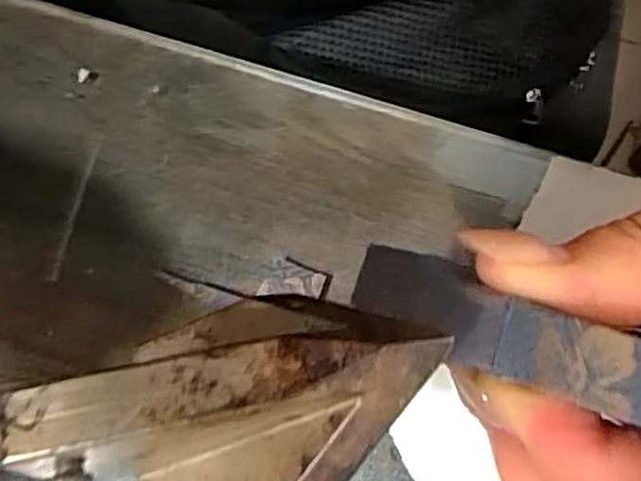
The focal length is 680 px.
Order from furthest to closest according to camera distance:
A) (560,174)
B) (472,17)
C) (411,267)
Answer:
1. (472,17)
2. (560,174)
3. (411,267)

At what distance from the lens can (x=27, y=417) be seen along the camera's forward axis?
9.9cm

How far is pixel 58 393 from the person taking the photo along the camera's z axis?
0.100m

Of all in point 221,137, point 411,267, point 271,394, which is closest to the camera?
point 271,394

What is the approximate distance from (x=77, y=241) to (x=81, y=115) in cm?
4.9

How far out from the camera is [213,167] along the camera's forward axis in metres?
0.264

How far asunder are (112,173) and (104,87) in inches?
1.37

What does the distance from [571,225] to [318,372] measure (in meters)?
0.166

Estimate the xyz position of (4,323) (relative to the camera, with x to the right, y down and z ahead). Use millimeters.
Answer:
(-107, 28, 262)

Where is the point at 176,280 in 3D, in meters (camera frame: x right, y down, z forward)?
(-0.049, 0.013, 0.253)

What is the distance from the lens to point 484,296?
112mm

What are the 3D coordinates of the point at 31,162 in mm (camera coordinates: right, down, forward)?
(-106, -30, 278)

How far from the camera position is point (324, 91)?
0.264 metres

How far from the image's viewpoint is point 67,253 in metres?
0.267

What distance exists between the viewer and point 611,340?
3.92 inches

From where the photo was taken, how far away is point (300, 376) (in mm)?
98

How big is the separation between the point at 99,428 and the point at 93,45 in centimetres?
21.7

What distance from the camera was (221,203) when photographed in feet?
0.855

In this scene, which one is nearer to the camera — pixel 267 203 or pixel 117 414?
pixel 117 414

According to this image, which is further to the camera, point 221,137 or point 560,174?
point 221,137

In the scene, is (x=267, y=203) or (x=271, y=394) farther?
(x=267, y=203)

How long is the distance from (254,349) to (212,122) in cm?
17.9
